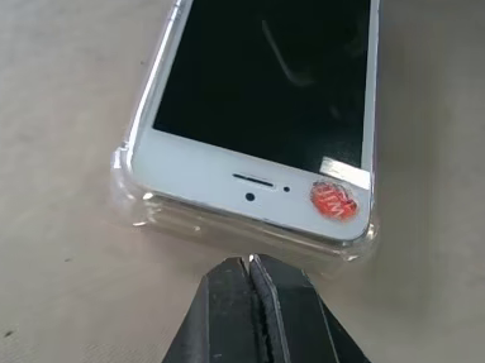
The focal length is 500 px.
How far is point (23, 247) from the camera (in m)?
0.117
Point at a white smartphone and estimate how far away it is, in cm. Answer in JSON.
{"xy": [253, 125], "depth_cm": 13.1}
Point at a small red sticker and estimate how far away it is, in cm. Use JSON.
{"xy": [332, 199], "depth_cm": 12.2}
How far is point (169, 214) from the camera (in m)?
0.119
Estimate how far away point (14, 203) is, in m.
0.122
